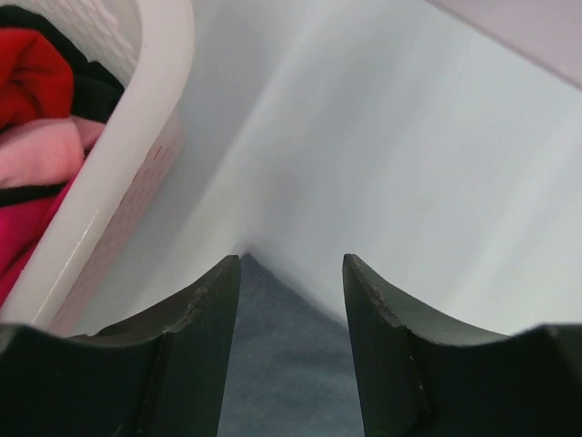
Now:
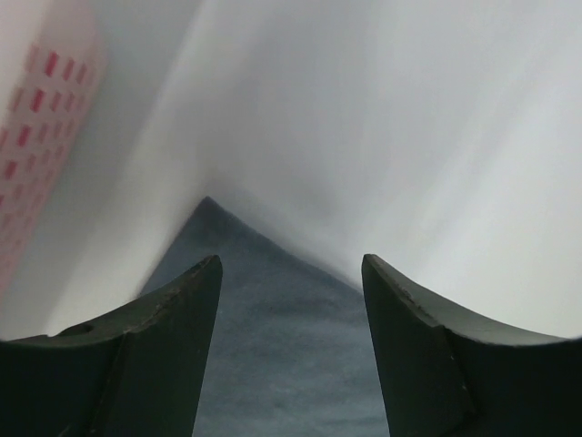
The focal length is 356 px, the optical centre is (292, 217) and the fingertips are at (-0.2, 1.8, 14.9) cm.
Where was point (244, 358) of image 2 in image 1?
[267, 404]
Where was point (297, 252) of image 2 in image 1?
[322, 308]
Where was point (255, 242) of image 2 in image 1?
[285, 295]
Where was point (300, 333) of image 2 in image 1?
[321, 384]
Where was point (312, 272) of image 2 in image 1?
[333, 327]
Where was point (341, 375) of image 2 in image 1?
[358, 432]
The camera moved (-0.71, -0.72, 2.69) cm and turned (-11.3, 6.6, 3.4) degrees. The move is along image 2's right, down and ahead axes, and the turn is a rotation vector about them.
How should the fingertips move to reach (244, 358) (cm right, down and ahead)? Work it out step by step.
Same point in image 1: (267, 404)
Lens distortion: small
Corrected for the turn = (267, 404) rotated by (11.3, -6.6, -3.4) degrees = (237, 326)
Shift in y = 326 − 358 = -32 px
Pixels from centre = 326 − 217 = 109 px
Depth = (focal length × move down − pixels from centre × move ahead) ÷ shift = (356 × (-0.72) − 109 × 2.69) ÷ (-32) = (-256.32 − 293.21) ÷ (-32) = -549.53 ÷ (-32) = 17.2 cm
Right of the camera = (x − centre x) × depth ÷ focal length = (244 − 292) × 17.2 ÷ 356 = -2.3 cm
Down from the camera = (y − centre y) × depth ÷ focal length = (358 − 217) × 17.2 ÷ 356 = 6.8 cm
From the fingertips = (right, down, depth) − fingertips = (-2.3, 6.8, 17.2) − (-0.2, 1.8, 14.9) = (-2.1, 5.0, 2.3) cm
If I closed now, would that point be between the fingertips? no
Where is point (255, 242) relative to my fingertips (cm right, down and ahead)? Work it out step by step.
Same point in image 1: (285, 295)
Lens distortion: small
Corrected for the turn = (285, 295) rotated by (11.3, -6.6, -3.4) degrees = (247, 225)
Shift in y = 225 − 242 = -17 px
Pixels from centre = 225 − 217 = 8 px
Depth = (focal length × move down − pixels from centre × move ahead) ÷ shift = (356 × (-0.72) − 8 × 2.69) ÷ (-17) = (-256.32 − 21.52) ÷ (-17) = -277.84 ÷ (-17) = 16.3 cm
Right of the camera = (x − centre x) × depth ÷ focal length = (255 − 292) × 16.3 ÷ 356 = -1.7 cm
Down from the camera = (y − centre y) × depth ÷ focal length = (242 − 217) × 16.3 ÷ 356 = 1.1 cm
From the fingertips = (right, down, depth) − fingertips = (-1.7, 1.1, 16.3) − (-0.2, 1.8, 14.9) = (-1.5, -0.7, 1.4) cm
If I closed now, would that point be between the fingertips? maybe
